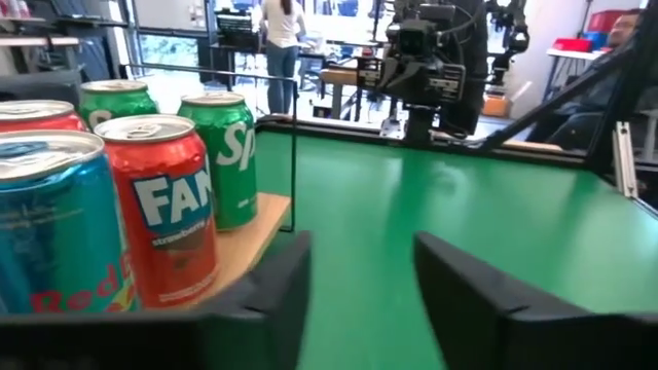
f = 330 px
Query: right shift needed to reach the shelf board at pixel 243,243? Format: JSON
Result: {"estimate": false}
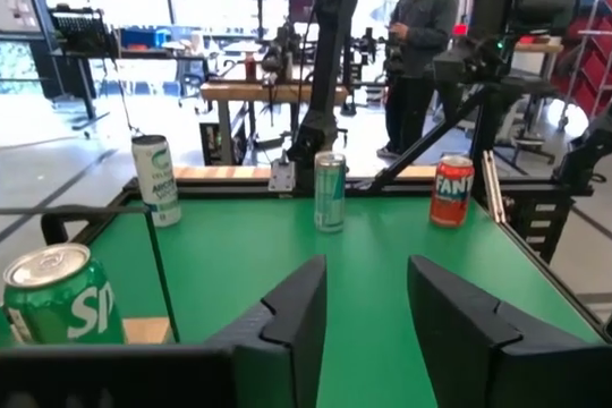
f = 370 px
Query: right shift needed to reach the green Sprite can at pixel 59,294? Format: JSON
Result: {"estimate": false}
